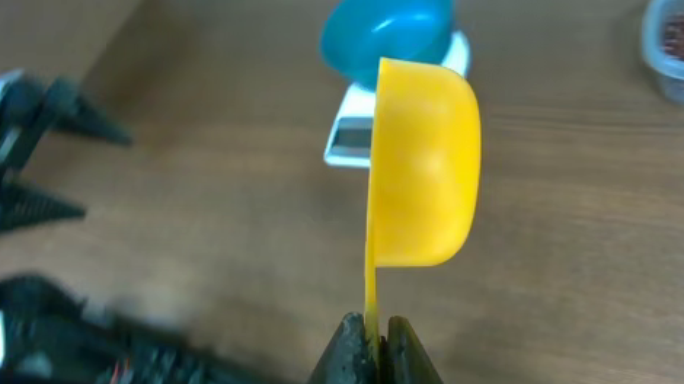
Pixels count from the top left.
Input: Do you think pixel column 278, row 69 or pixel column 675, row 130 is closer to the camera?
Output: Pixel column 675, row 130.
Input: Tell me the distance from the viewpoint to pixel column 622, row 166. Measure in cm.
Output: I'd estimate 43.5 centimetres.
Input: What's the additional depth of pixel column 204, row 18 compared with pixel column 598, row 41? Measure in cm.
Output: Pixel column 204, row 18 is farther by 46.0 centimetres.
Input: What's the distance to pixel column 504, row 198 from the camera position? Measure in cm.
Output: Pixel column 504, row 198 sits about 47.6 centimetres away.
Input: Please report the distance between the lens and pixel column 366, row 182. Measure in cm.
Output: Around 56.9 centimetres.
